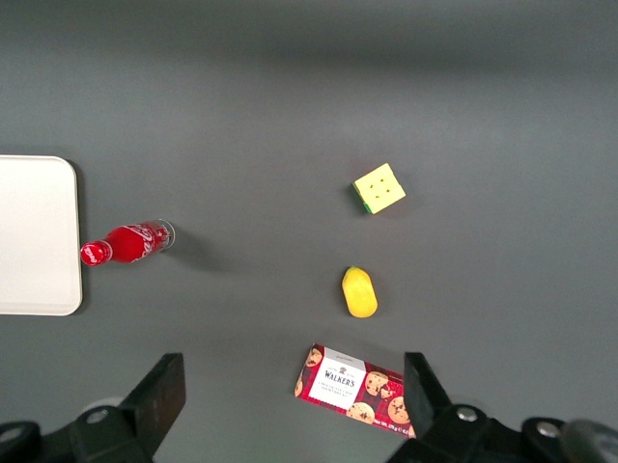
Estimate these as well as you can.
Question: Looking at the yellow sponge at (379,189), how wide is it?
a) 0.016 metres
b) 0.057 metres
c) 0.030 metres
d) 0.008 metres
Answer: b

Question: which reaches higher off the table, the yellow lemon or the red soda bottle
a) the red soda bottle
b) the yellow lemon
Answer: a

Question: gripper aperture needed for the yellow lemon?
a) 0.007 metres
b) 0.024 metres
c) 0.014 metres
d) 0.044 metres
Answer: d

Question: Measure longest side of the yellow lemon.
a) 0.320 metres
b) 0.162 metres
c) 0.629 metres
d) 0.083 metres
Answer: d

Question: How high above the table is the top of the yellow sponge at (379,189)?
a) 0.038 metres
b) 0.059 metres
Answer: b

